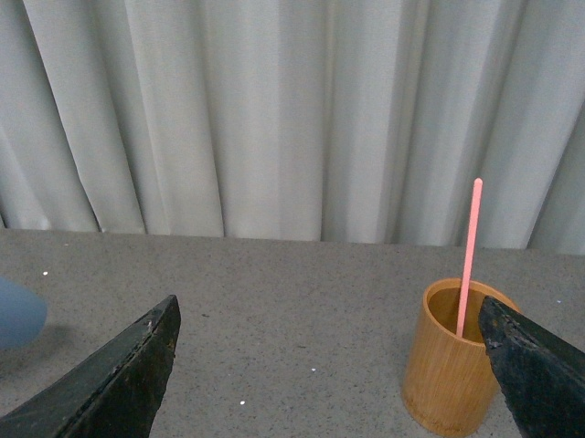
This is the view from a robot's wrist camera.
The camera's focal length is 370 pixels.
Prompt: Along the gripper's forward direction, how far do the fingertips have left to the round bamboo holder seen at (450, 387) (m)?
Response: 0.123 metres ahead.

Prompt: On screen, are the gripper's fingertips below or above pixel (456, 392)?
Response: The gripper's fingertips appear above pixel (456, 392) in the picture.

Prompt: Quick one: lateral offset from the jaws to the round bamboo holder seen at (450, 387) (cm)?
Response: Roughly 12.7 centimetres right.

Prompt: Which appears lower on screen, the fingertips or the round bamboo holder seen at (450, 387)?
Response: The round bamboo holder seen at (450, 387) is lower in the shot.

